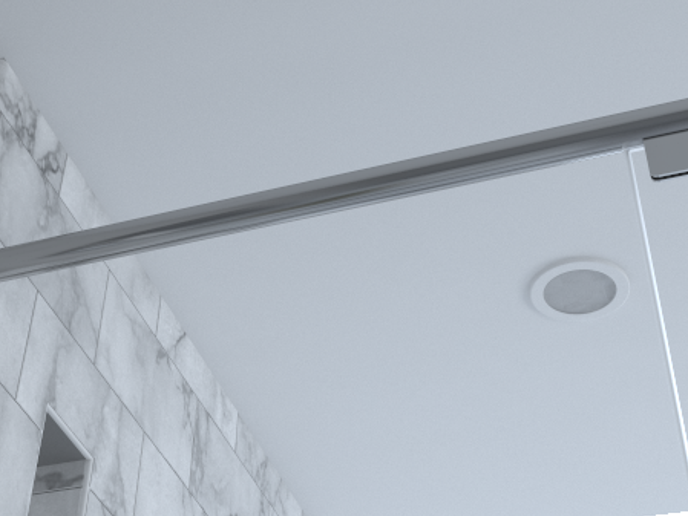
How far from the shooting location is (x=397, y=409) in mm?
5863

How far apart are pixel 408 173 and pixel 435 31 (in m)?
0.35

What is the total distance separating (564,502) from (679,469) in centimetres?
47

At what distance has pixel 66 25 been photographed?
5.34 ft

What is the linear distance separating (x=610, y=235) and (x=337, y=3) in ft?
13.9

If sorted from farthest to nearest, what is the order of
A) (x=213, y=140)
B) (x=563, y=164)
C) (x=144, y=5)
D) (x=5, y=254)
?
1. (x=563, y=164)
2. (x=213, y=140)
3. (x=144, y=5)
4. (x=5, y=254)

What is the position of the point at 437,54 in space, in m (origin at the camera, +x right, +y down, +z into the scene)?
(0.11, -0.25, 1.67)

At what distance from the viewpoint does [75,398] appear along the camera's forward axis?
5633 mm

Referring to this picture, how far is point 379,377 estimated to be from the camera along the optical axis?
19.3ft

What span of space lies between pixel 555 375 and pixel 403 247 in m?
0.83

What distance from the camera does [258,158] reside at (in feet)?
5.92

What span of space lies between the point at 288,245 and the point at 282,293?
0.70 feet

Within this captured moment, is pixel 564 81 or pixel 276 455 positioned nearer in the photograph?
pixel 564 81

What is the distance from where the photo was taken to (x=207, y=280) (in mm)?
6097

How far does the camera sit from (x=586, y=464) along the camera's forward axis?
5.66m

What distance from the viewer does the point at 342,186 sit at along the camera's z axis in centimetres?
136

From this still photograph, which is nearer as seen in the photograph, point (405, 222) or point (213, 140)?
point (213, 140)

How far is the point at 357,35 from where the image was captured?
5.39 ft

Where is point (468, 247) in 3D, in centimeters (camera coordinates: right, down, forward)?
(52, -5, 585)

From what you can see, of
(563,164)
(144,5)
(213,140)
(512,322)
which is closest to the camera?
(144,5)

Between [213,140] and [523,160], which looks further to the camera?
[213,140]

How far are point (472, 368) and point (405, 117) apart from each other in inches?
162

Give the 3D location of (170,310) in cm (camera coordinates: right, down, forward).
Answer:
(-78, 24, 611)
